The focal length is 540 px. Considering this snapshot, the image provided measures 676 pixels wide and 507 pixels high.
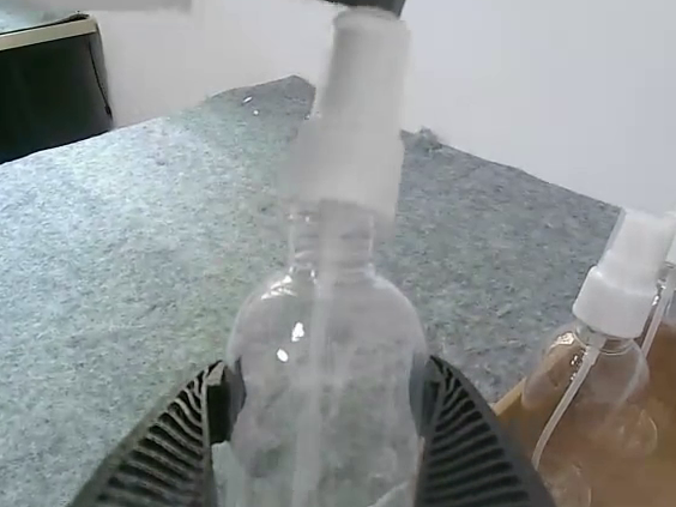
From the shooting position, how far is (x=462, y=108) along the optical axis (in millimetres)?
594

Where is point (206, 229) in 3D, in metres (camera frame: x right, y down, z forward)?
(-0.113, -0.021, 0.469)

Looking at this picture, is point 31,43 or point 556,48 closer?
point 556,48

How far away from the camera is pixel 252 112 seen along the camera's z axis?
2.193 ft

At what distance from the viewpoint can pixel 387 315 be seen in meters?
0.118

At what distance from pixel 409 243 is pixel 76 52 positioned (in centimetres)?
101.8

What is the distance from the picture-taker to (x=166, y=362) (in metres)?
0.351

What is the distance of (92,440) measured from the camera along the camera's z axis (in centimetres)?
30.4

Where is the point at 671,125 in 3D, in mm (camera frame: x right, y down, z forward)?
(279, -107, 448)

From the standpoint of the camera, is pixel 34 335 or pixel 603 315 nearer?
pixel 603 315

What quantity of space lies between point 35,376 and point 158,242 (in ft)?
0.485

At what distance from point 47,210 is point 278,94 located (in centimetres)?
33.3

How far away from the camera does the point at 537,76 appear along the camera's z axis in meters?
0.517

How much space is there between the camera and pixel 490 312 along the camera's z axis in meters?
0.403

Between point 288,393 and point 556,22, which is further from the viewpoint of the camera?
point 556,22

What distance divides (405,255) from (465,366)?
0.413ft

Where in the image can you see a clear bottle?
[323,331]

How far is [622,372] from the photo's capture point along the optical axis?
20.8 centimetres
